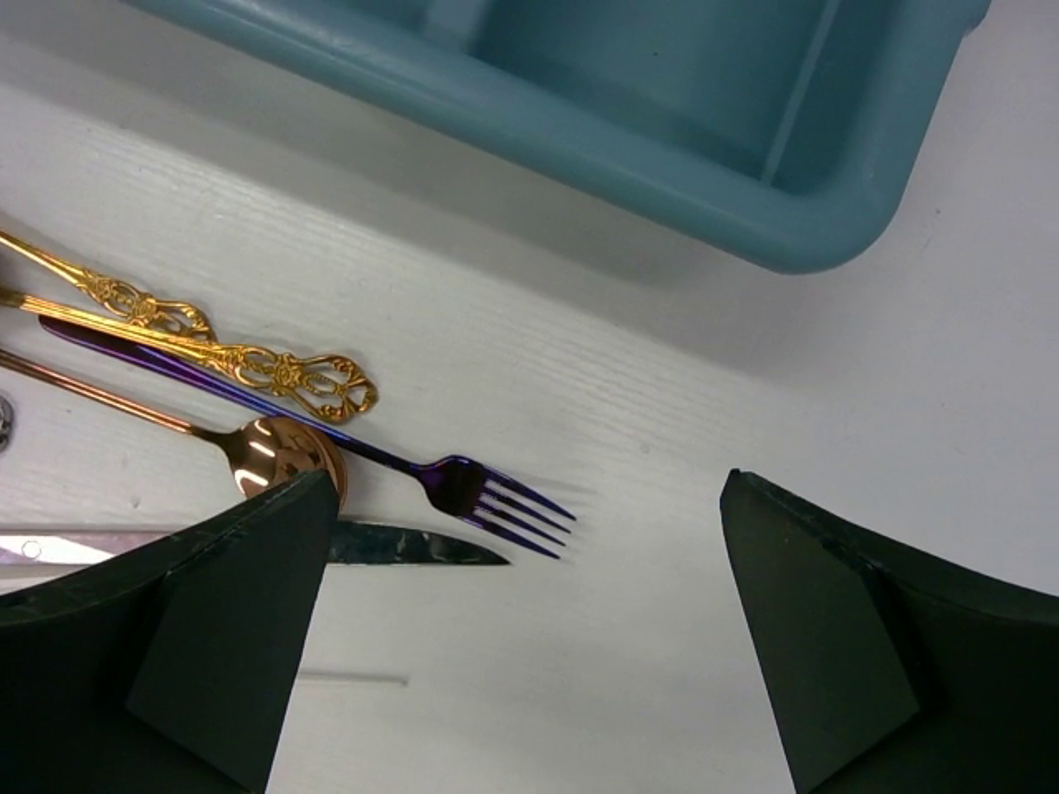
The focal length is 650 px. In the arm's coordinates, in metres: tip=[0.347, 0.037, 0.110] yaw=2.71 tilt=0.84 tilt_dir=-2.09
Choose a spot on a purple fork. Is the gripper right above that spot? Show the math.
Purple fork: at (465, 488)
Spot straight below the gripper: (500, 441)
Error right in the image ~ -0.014 m
Error up in the image ~ -0.018 m
Image right, in the arm's axes = (cos(yaw), sin(yaw)) = (cos(2.71), sin(2.71)) = (-0.908, 0.418)
Image up, in the arm's axes = (-sin(yaw), cos(yaw)) = (-0.418, -0.908)
Move = error right * image right + error up * image up = -0.014 * (-0.908, 0.418) + (-0.018) * (-0.418, -0.908) = (0.020, 0.010) m
New position = tip + move = (0.347, 0.037) + (0.020, 0.010) = (0.367, 0.047) m
Distance to move = sqrt(0.020**2 + 0.010**2) = 0.022 m
Lined up (within 0.02 m)? 0.022 >= 0.02, so no
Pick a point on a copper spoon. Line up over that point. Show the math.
Copper spoon: at (270, 450)
Spot straight below the gripper: (500, 441)
Error right in the image ~ -0.085 m
Error up in the image ~ 0.000 m
Image right, in the arm's axes = (cos(yaw), sin(yaw)) = (cos(2.71), sin(2.71)) = (-0.908, 0.418)
Image up, in the arm's axes = (-sin(yaw), cos(yaw)) = (-0.418, -0.908)
Move = error right * image right + error up * image up = -0.085 * (-0.908, 0.418) + 0.000 * (-0.418, -0.908) = (0.077, -0.036) m
New position = tip + move = (0.347, 0.037) + (0.077, -0.036) = (0.424, 0.001) m
Distance to move = sqrt(0.077**2 + (-0.036)**2) = 0.085 m
Lined up before the move (within 0.02 m)? 0.085 >= 0.02, so no
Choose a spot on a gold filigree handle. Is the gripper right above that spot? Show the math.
Gold filigree handle: at (138, 306)
Spot straight below the gripper: (500, 441)
Error right in the image ~ -0.135 m
Error up in the image ~ 0.052 m
Image right, in the arm's axes = (cos(yaw), sin(yaw)) = (cos(2.71), sin(2.71)) = (-0.908, 0.418)
Image up, in the arm's axes = (-sin(yaw), cos(yaw)) = (-0.418, -0.908)
Move = error right * image right + error up * image up = -0.135 * (-0.908, 0.418) + 0.052 * (-0.418, -0.908) = (0.101, -0.104) m
New position = tip + move = (0.347, 0.037) + (0.101, -0.104) = (0.448, -0.067) m
Distance to move = sqrt(0.101**2 + (-0.104)**2) = 0.145 m
Lined up (within 0.02 m)? 0.145 >= 0.02, so no
